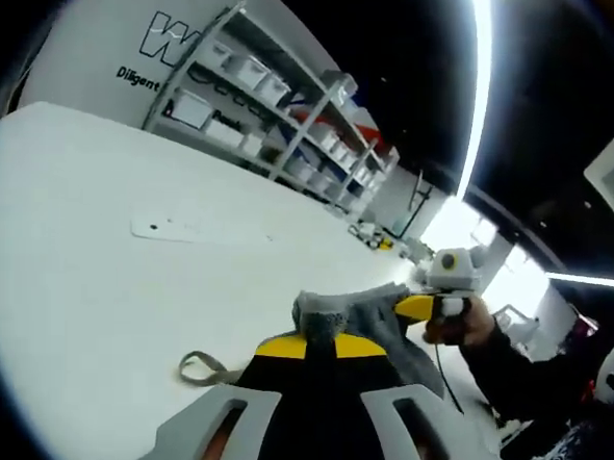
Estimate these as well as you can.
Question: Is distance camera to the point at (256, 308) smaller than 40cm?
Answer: Yes

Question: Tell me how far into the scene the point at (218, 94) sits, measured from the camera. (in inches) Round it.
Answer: 79in

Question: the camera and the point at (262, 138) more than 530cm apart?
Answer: No

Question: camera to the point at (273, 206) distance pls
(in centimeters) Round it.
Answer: 66cm

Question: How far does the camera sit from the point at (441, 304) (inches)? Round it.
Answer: 8in

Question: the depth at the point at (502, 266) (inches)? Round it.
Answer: 163in

